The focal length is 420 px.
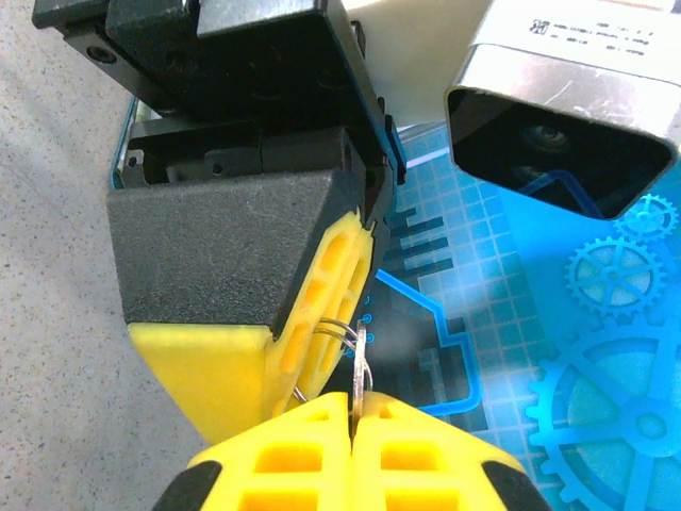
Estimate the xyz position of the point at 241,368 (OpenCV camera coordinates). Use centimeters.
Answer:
(-2.0, 2.2, 8.4)

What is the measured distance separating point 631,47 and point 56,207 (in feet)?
1.579

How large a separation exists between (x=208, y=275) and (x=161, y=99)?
47mm

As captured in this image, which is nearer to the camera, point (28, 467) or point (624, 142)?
point (624, 142)

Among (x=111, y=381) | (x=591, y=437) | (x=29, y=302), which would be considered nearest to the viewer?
(x=29, y=302)

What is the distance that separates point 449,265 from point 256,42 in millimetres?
691

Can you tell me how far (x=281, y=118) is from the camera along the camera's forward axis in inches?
3.76

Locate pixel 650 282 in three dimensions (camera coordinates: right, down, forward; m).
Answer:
(0.440, 0.033, 0.587)

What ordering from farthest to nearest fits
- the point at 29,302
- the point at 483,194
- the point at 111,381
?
the point at 483,194
the point at 111,381
the point at 29,302

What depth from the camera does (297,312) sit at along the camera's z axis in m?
0.089

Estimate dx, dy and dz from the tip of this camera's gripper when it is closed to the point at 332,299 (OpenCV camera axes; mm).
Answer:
(-4, -24, 13)

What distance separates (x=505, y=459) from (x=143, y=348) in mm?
75

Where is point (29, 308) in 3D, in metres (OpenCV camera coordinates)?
(-0.277, 0.043, 0.365)

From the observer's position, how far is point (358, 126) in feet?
0.319

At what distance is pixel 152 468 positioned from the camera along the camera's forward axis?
0.428 metres

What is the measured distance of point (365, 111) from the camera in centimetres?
9.2

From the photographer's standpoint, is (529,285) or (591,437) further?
(529,285)

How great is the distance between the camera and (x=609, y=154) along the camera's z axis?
77 mm

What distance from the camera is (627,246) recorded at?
0.618 m

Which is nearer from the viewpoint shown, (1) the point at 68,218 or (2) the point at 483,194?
(1) the point at 68,218

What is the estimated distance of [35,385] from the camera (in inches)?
13.85

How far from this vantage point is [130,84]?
0.098 m

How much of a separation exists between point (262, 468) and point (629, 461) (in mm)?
629

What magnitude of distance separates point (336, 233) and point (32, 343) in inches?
15.20

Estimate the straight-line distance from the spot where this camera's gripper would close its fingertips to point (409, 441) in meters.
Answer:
0.024

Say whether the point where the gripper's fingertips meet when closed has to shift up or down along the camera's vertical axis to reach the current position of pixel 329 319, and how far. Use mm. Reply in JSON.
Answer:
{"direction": "up", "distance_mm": 19}

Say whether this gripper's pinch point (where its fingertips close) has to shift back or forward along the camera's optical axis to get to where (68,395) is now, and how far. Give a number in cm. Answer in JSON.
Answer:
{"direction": "forward", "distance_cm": 28.1}
